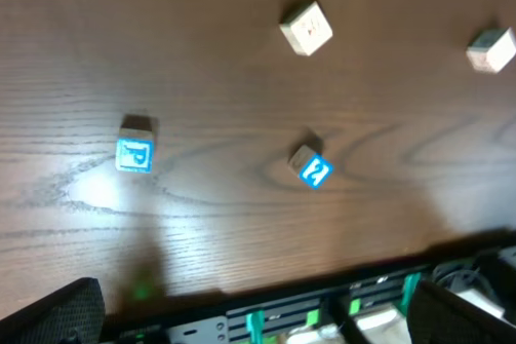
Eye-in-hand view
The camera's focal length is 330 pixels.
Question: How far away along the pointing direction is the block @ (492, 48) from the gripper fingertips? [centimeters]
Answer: 30.0 cm from the fingertips.

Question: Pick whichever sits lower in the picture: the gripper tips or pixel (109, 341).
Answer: Pixel (109, 341) is lower in the picture.

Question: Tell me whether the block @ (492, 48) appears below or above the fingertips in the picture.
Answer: The block @ (492, 48) appears above the fingertips in the picture.

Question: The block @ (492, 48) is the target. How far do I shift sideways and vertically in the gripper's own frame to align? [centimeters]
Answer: It's 25.2 cm right and 4.2 cm up in the gripper's frame.

